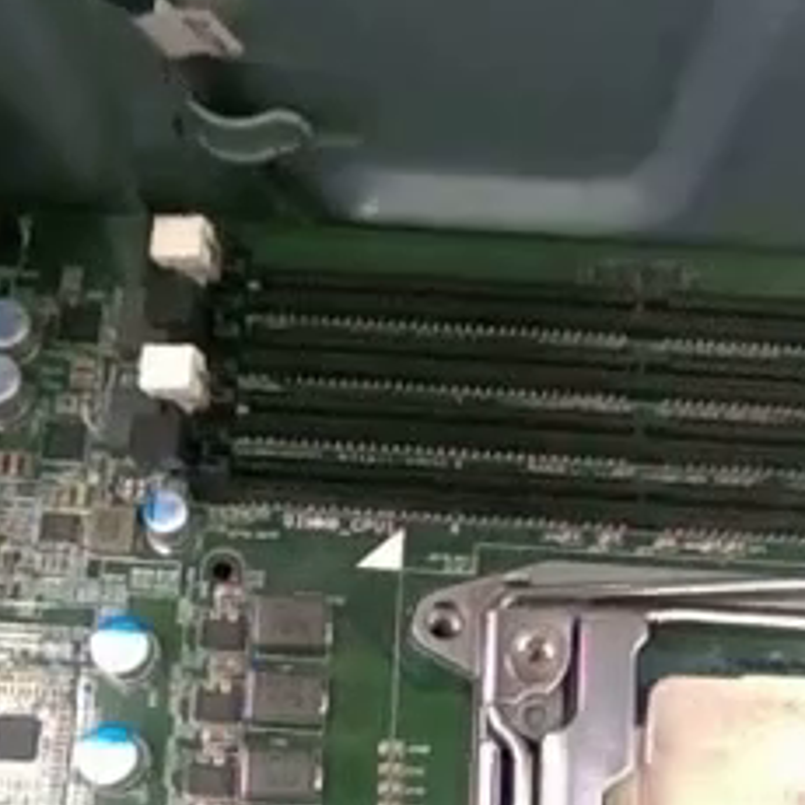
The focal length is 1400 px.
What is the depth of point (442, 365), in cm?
20.8
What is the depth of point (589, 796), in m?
0.19
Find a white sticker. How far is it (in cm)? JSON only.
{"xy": [187, 29], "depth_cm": 17.7}
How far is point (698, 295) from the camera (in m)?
0.21
